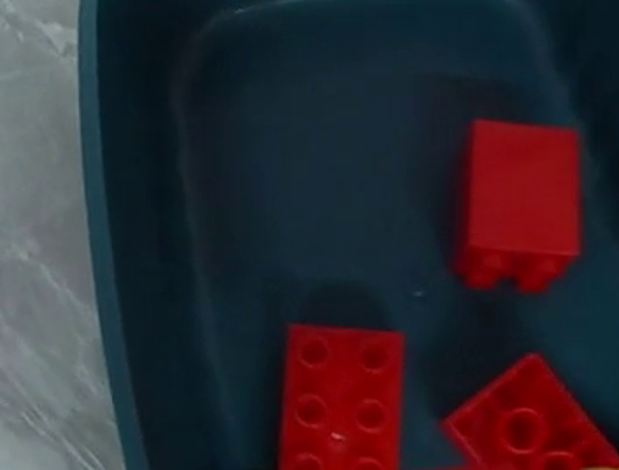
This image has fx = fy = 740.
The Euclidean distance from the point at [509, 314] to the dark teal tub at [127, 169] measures 12.1 cm.
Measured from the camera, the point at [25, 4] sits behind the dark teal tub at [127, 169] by 7.3 cm.
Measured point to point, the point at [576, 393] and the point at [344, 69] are 13.0 cm apart.
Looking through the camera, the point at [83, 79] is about 17.9 cm away.
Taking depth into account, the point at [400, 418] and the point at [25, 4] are 20.4 cm apart.
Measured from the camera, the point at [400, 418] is 21.4 cm away.
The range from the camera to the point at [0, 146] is 24.6 cm.
